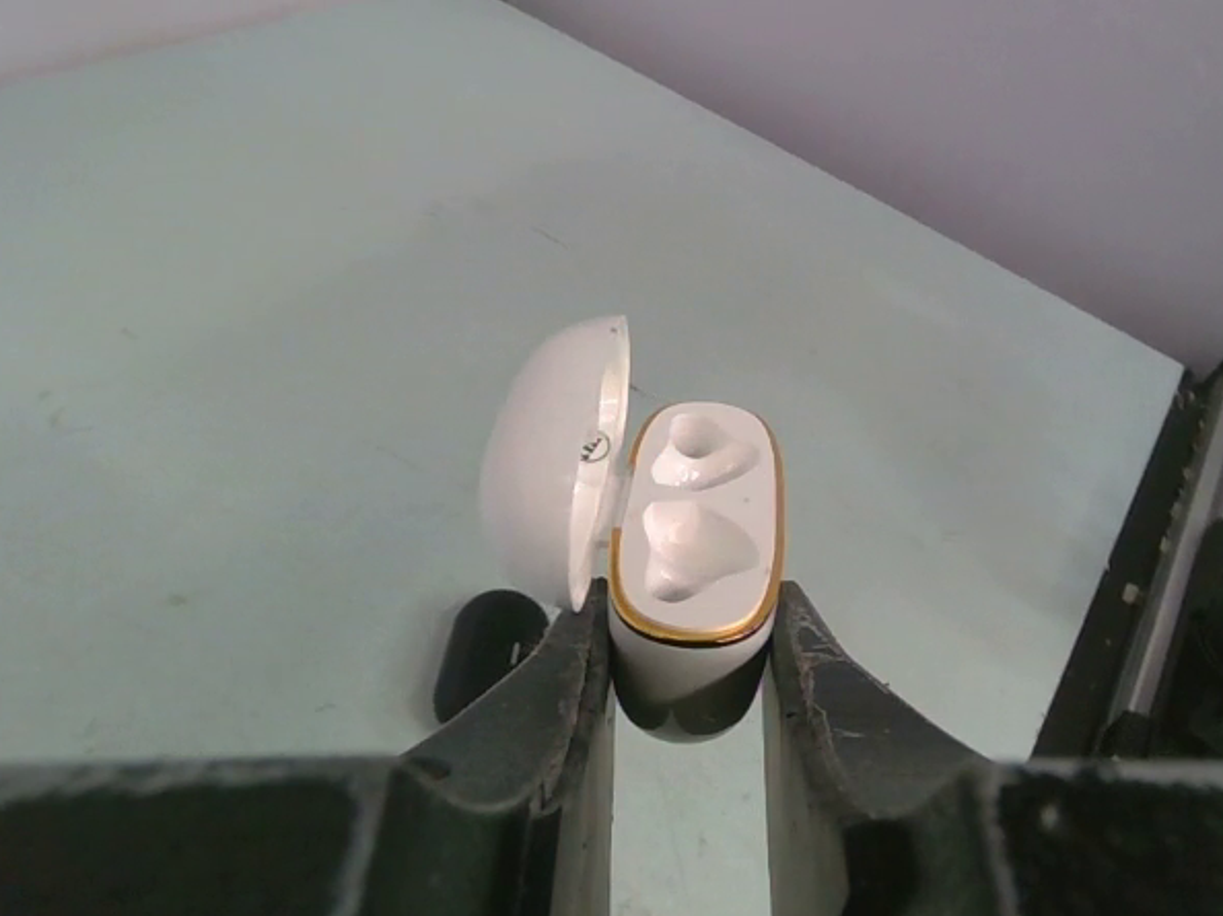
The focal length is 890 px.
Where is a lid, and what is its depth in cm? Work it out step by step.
Location: (554, 443)
Endpoints: (493, 435), (612, 467)
Size in the image = sqrt((612 - 493)**2 + (467 - 435)**2) = 123 px
True size ~ 1.5 cm
Depth = focal length * true size / size in the image = 890 * 1.5 / 123 = 10.9 cm
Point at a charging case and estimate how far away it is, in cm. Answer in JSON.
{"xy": [670, 501], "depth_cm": 12.1}
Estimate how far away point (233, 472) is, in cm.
39.3
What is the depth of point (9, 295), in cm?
42.9
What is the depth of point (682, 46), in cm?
75.0
